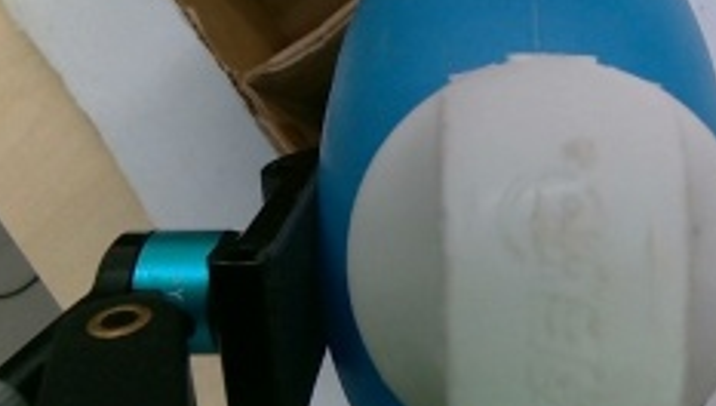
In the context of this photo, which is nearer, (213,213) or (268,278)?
(268,278)

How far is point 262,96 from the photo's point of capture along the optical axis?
205mm

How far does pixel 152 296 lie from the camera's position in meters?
0.077

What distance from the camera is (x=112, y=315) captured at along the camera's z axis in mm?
75

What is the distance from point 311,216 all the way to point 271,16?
29.2cm

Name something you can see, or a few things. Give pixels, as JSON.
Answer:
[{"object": "white cap", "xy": [557, 306]}, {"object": "bottle", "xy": [419, 44]}]

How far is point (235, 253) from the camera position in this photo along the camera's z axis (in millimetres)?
81

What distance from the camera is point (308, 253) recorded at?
0.303ft

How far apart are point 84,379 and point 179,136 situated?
1.115 feet

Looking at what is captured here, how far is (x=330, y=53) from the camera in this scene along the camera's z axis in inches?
8.20

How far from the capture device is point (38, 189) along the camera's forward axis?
0.423 metres

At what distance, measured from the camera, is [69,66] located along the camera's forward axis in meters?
0.405

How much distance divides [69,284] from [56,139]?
0.085 meters

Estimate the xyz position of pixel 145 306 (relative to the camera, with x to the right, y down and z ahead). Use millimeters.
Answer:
(-22, 11, 76)

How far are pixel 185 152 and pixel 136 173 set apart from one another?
32 mm

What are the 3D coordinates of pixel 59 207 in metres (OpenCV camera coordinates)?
(-0.173, 0.002, 0.421)
